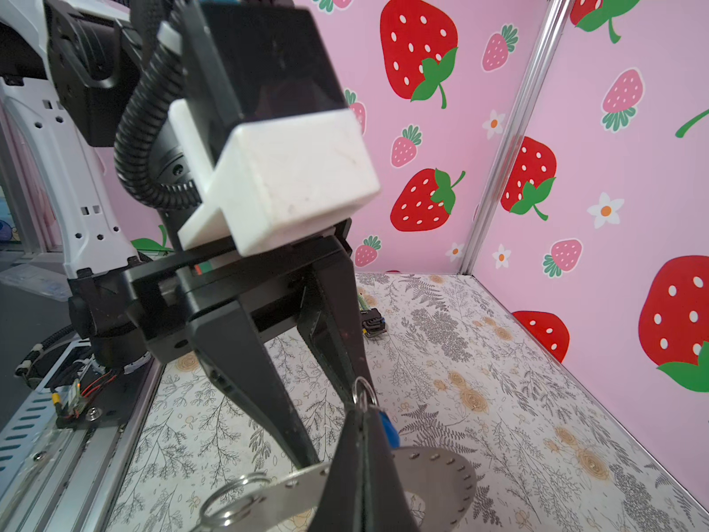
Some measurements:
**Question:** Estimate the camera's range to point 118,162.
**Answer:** about 104 millimetres

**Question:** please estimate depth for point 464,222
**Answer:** about 848 millimetres

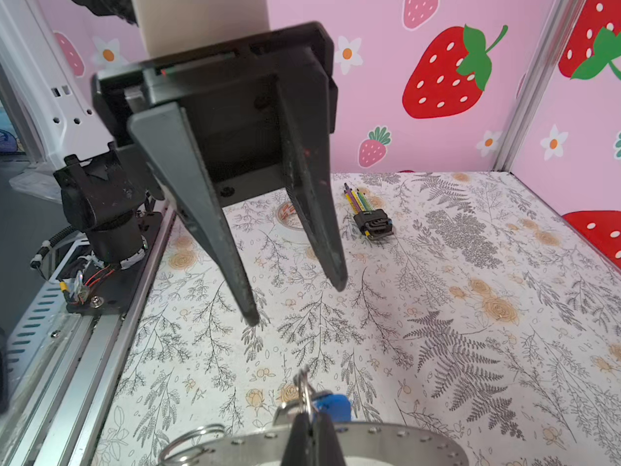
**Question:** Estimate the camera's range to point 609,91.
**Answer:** about 568 millimetres

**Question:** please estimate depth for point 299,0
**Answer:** about 604 millimetres

